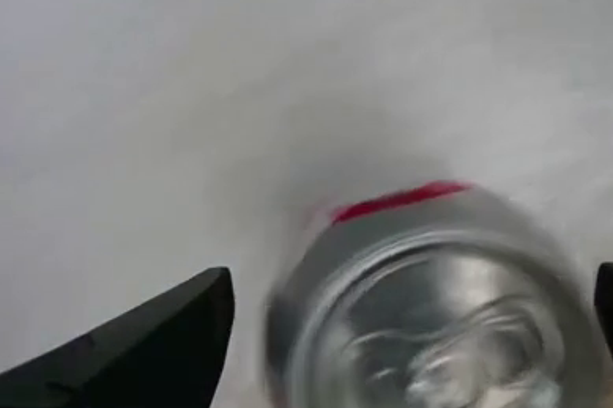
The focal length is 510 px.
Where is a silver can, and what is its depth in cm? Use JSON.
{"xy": [434, 345], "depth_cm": 8.6}
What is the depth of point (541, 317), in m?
0.088
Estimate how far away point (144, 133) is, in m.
0.193
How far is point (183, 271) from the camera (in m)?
0.202
